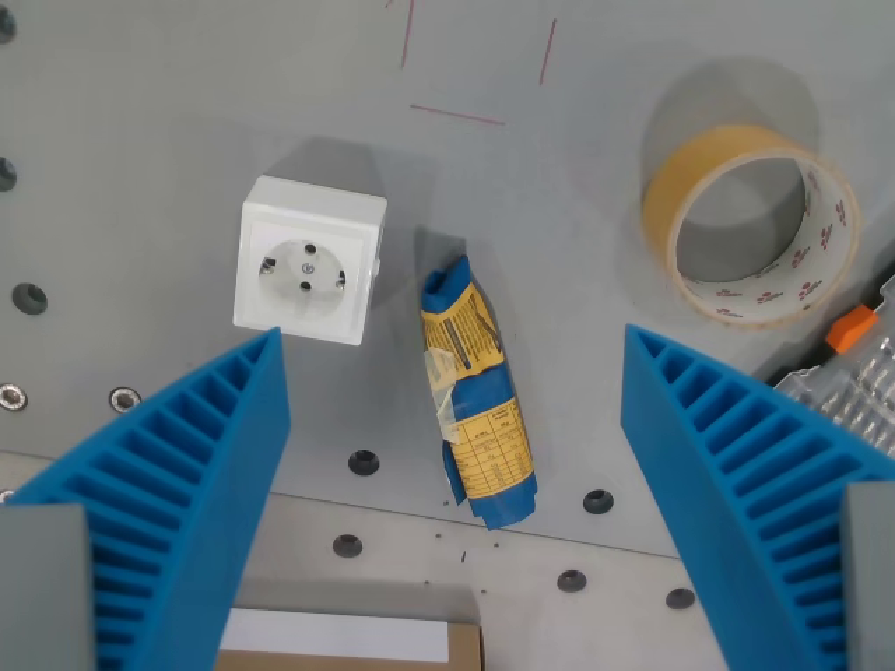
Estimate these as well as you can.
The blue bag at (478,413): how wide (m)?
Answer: Roughly 0.042 metres.
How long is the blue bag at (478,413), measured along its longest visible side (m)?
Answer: I'd put the blue bag at (478,413) at 0.150 metres.
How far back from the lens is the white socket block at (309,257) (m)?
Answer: It's 0.398 metres away.
